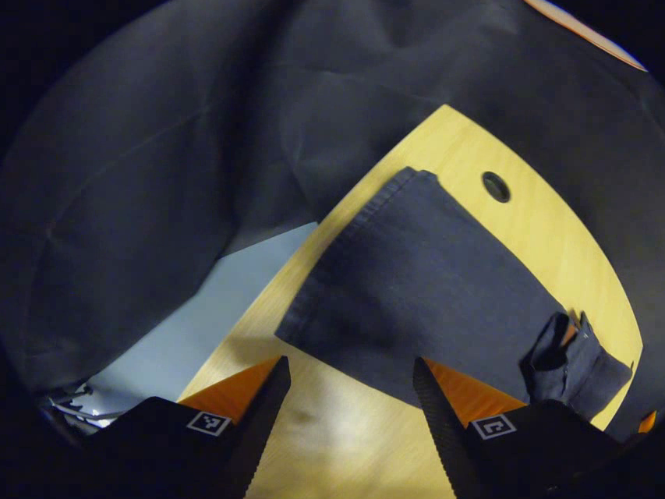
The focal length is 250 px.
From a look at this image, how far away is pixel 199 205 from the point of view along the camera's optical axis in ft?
1.579

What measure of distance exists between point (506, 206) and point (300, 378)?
364 millimetres

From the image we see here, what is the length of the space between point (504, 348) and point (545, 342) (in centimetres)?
9.0

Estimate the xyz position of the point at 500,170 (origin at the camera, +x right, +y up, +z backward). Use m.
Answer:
(0.277, 0.156, -0.330)

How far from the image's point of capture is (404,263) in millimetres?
230

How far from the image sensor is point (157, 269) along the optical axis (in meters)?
0.515

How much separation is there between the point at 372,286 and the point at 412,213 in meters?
0.102

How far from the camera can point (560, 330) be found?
22.6 centimetres

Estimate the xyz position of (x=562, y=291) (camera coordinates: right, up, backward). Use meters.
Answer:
(0.362, -0.073, -0.264)

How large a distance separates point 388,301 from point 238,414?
16.8 centimetres

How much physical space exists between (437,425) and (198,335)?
38.18 inches

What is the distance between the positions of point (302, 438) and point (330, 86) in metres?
0.666

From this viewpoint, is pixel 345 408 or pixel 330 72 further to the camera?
pixel 330 72

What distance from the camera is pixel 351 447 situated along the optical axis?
0.525 ft

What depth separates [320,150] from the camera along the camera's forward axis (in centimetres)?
62.0

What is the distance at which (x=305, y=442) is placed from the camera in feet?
0.516

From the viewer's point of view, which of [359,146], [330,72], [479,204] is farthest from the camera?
[359,146]

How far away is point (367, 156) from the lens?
2.037ft

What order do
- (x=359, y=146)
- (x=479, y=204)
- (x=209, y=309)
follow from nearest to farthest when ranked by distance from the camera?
(x=479, y=204) < (x=359, y=146) < (x=209, y=309)

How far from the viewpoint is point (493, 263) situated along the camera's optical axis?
25.1 centimetres

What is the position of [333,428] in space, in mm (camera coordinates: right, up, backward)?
(-4, -178, -167)

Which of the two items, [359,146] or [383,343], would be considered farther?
[359,146]
